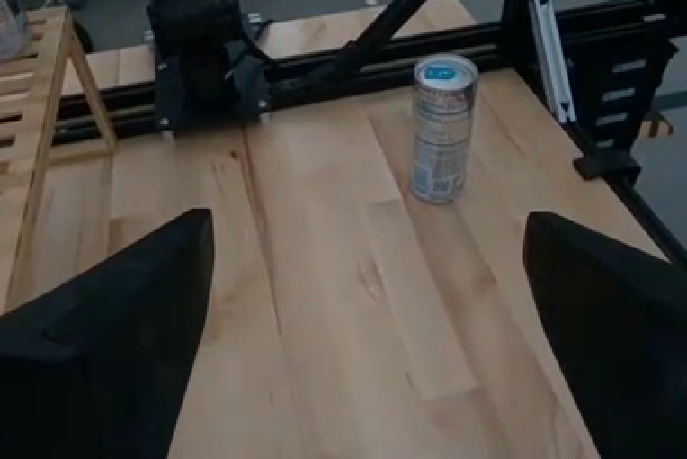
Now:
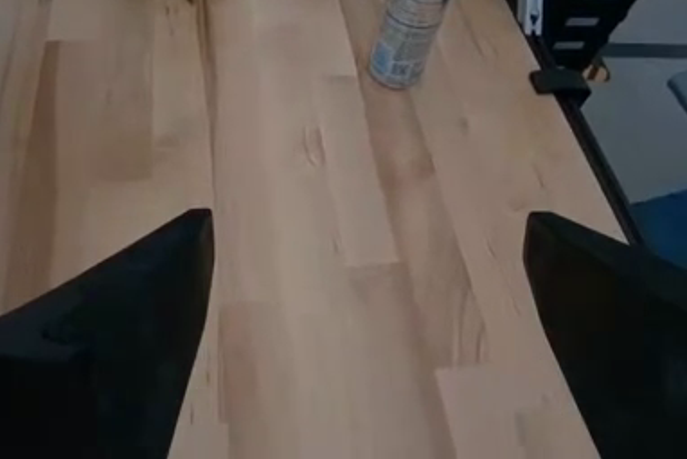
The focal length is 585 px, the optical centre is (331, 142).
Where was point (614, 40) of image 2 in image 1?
[666, 95]
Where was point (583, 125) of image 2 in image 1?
[640, 203]
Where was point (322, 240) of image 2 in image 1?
[394, 375]
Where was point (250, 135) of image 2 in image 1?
[308, 278]
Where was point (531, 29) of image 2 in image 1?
[565, 117]
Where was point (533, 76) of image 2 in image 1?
[577, 163]
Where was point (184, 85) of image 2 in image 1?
[238, 239]
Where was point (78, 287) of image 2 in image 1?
on the gripper
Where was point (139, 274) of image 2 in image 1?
on the gripper
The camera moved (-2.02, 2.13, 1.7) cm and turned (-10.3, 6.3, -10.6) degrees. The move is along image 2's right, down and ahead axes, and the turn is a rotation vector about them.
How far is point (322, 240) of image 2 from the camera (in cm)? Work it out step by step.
Same point in image 1: (394, 375)
Lens distortion: small
With the camera's turn undone = (394, 375) rotated by (10.3, -6.3, 10.6) degrees = (296, 262)
Disparity in x = 296 - 322 = -26 px
Pixels from centre = 296 - 331 = -35 px
Depth = (focal length · move right - pixels from centre · move ahead) / disparity = (585 · (-2.02) - (-35) · 1.7) / (-26) = (-1181.7 - (-59.5)) / (-26) = -1122.2 / (-26) = 43.2 cm
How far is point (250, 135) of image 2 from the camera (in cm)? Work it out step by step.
Same point in image 1: (308, 278)
Lens distortion: small
With the camera's turn undone = (308, 278) rotated by (10.3, -6.3, 10.6) degrees = (230, 160)
Disparity in y = 160 - 135 = 25 px
Pixels from centre = 160 - 142 = 18 px
Depth = (focal length · move down - pixels from centre · move ahead) / disparity = (585 · 2.13 - 18 · 1.7) / 25 = (1246.05 - 30.6) / 25 = 1215.45 / 25 = 48.6 cm
